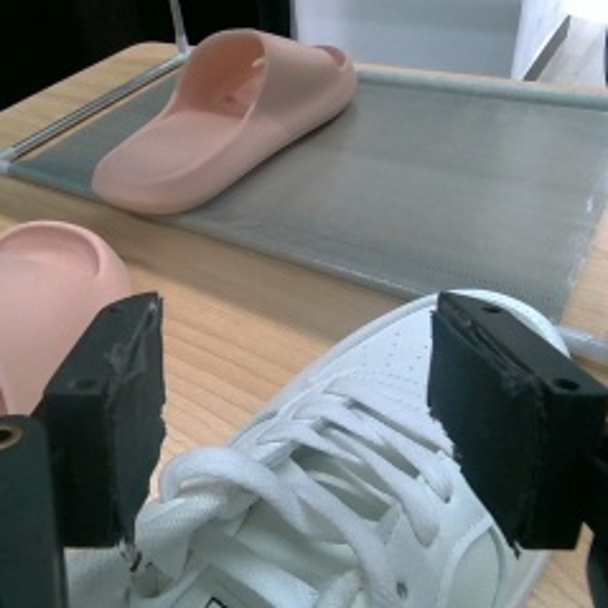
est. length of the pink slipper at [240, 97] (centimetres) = 20
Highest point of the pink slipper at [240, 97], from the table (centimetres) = 7
